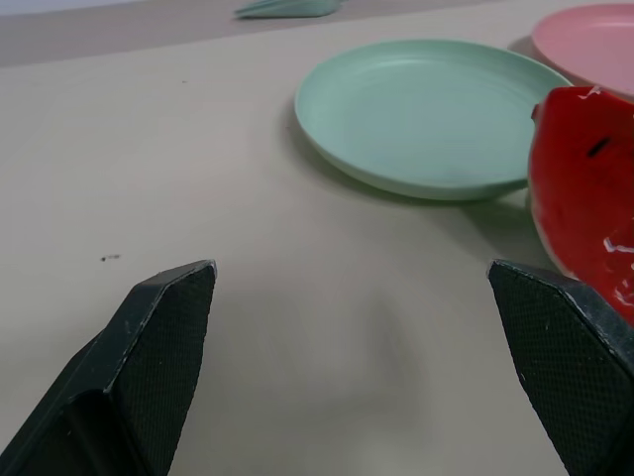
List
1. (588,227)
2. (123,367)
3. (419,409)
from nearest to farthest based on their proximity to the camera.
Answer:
(123,367), (419,409), (588,227)

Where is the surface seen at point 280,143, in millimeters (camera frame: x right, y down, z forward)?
(-25, -67, 272)

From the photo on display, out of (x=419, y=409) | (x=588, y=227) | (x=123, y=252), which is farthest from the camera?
(x=123, y=252)

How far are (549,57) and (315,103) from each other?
190 mm

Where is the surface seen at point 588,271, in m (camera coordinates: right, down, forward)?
(0.121, 0.014, 0.171)

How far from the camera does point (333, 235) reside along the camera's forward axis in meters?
0.210

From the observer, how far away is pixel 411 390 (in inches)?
5.68

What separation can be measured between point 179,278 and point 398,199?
0.167 m

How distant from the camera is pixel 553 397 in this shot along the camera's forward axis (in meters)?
0.075

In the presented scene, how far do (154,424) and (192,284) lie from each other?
0.030 m

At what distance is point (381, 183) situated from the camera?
0.728 ft

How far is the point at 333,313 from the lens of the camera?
173 mm

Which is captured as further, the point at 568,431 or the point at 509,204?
the point at 509,204

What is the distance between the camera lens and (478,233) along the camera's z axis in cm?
20.6

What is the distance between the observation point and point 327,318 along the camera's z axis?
170 mm

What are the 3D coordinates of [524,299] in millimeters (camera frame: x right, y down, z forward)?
(46, 13, 85)

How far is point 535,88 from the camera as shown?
11.48 inches

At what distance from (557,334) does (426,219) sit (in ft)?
0.477

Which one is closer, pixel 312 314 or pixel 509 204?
pixel 312 314

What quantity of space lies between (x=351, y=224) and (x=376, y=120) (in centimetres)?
10.4

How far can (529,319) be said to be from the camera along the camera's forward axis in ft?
0.274

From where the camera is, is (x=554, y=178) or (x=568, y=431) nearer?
(x=568, y=431)

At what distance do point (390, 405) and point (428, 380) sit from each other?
17 millimetres
